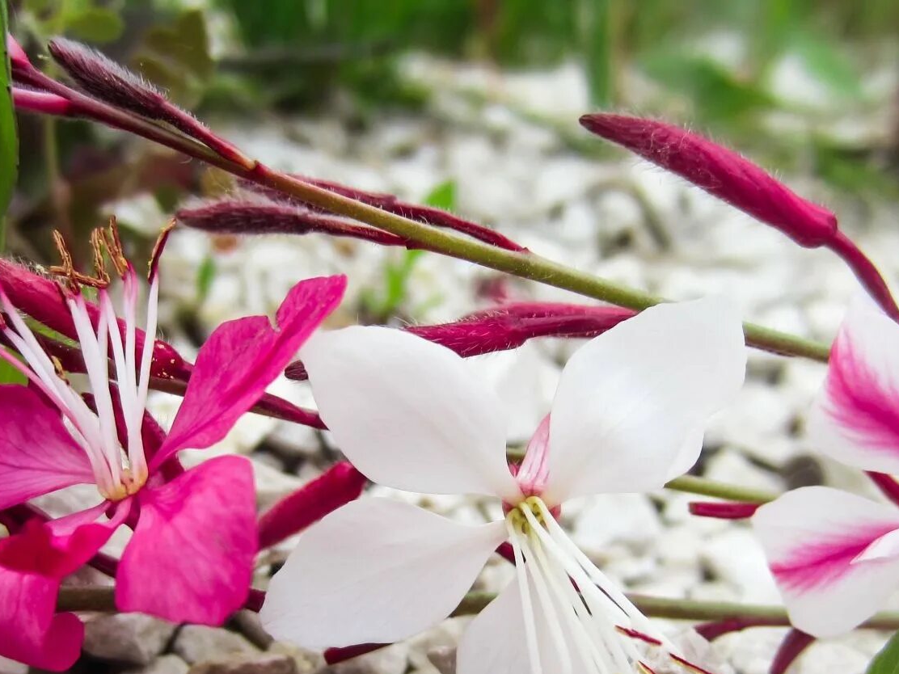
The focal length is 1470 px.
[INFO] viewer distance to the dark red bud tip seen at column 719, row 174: 11 cm
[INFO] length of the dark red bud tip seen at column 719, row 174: 2 cm
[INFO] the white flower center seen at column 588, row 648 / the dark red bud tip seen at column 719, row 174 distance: 4 cm
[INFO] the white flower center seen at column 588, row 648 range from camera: 10 cm
